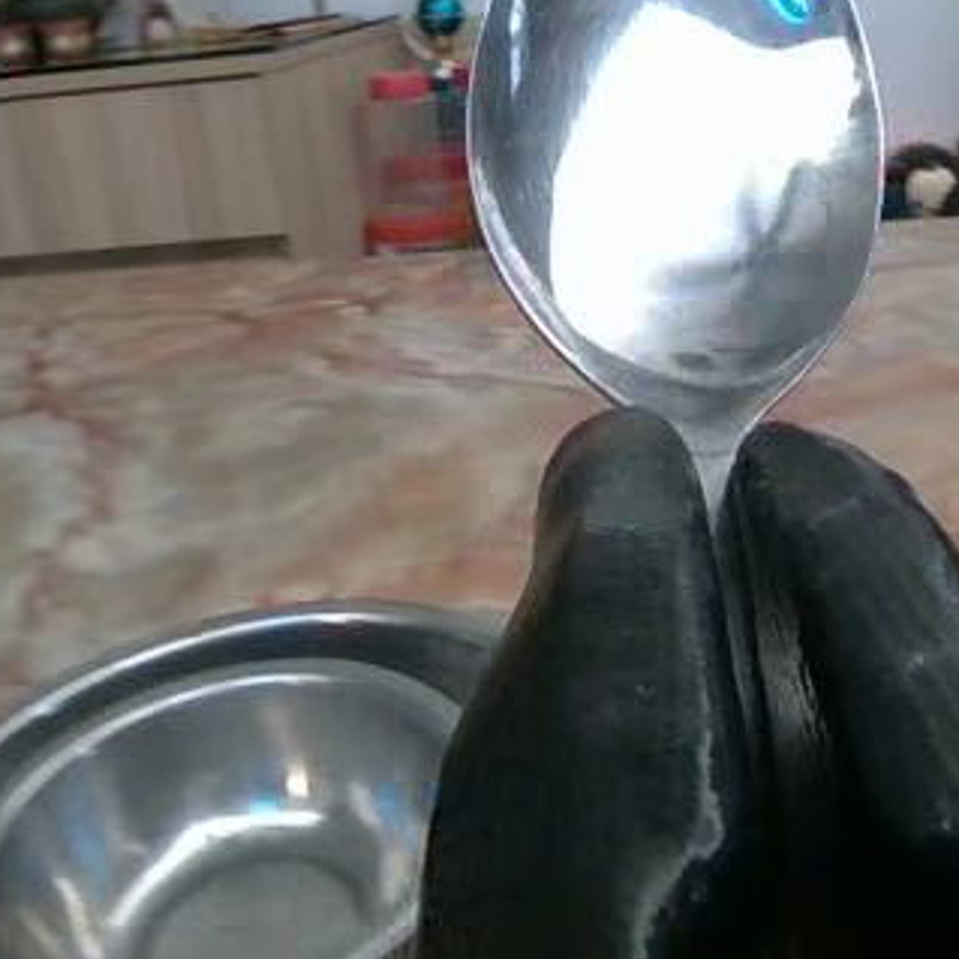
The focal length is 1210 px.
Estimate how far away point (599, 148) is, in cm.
11.8
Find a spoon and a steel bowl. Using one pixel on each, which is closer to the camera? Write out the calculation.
Spoon: at (674, 130), depth ≈ 11.9 cm
Steel bowl: at (166, 867), depth ≈ 28.5 cm
Comparison: 11.9 < 28.5
Answer: spoon
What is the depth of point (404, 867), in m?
0.28
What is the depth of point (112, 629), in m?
0.43
